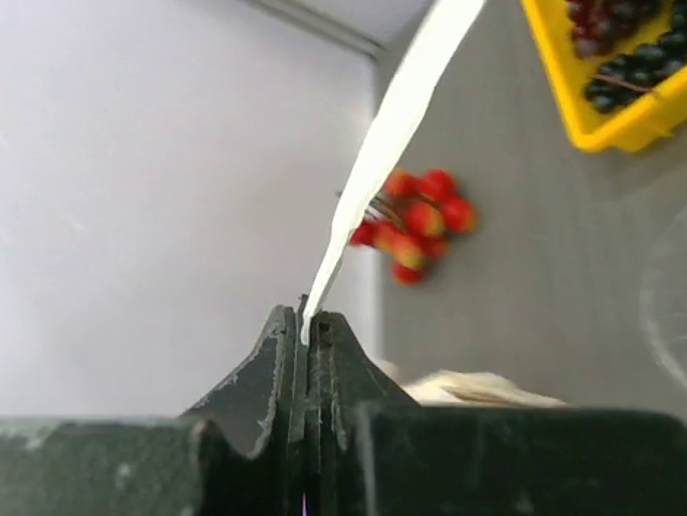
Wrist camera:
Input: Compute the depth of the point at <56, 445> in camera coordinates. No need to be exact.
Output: That's 0.03 metres.
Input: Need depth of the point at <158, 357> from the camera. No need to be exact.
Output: 0.62 metres, roughly.
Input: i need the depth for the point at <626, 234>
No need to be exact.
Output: Its depth is about 0.48 metres.
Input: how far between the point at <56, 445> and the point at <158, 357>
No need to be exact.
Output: About 0.63 metres apart.
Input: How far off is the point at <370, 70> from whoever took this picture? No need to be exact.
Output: 0.96 metres or so.
